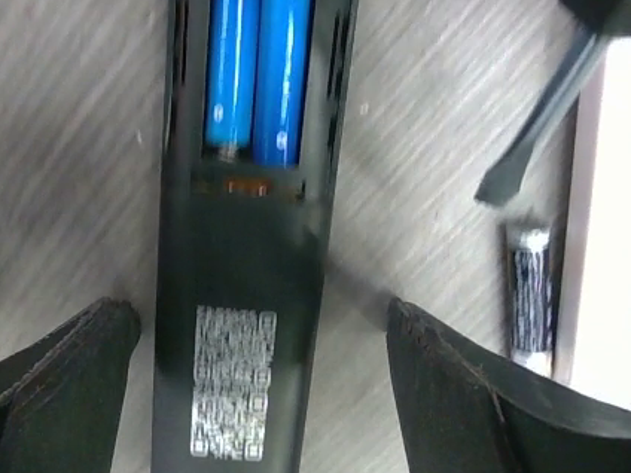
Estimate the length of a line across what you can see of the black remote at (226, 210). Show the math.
True size ≈ 3.9 cm
Endpoints: (161, 205), (330, 219)
Size in the image = √((330 − 161)² + (219 − 205)²) = 170 px
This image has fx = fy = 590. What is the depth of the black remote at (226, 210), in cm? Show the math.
Depth = focal length × true size / size in the image = 590 × 3.9 / 170 = 13.5 cm
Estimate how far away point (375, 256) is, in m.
0.147
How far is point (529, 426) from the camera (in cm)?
7.0
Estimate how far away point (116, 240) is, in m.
0.146
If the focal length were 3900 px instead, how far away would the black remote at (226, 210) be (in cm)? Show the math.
Depth = focal length × true size / size in the image = 3900 × 3.9 / 170 = 89.5 cm
